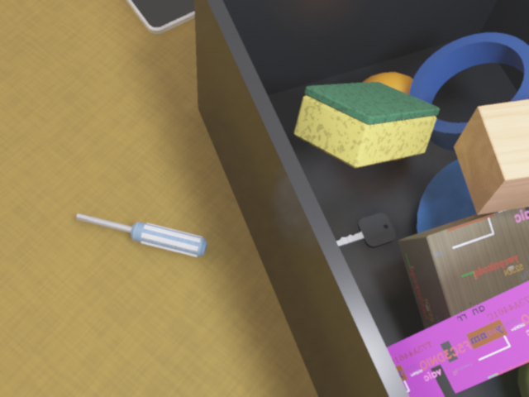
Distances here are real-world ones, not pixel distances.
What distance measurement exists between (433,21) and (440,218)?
186 mm

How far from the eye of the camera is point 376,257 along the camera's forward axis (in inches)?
22.07

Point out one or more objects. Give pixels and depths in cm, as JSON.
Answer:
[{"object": "screwdriver", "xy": [156, 236], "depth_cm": 54.2}, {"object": "key", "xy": [372, 231], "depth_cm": 56.7}]

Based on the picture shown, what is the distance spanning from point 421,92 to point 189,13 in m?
0.251

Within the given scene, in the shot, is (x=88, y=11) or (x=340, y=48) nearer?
(x=340, y=48)

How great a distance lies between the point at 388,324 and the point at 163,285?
0.594 ft

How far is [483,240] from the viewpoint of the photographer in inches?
18.33

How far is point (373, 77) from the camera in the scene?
0.565m

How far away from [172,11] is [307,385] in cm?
37.0

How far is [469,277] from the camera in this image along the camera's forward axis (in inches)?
18.05

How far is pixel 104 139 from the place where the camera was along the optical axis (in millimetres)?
595

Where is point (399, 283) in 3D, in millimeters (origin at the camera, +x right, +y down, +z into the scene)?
(110, 69, 552)

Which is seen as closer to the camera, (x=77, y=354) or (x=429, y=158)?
(x=77, y=354)

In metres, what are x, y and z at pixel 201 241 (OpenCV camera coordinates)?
(-0.050, 0.035, 0.542)

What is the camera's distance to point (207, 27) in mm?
476

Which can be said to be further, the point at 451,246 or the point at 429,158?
the point at 429,158

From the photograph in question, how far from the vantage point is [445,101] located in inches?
24.98

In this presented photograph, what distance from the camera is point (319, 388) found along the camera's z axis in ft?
1.633
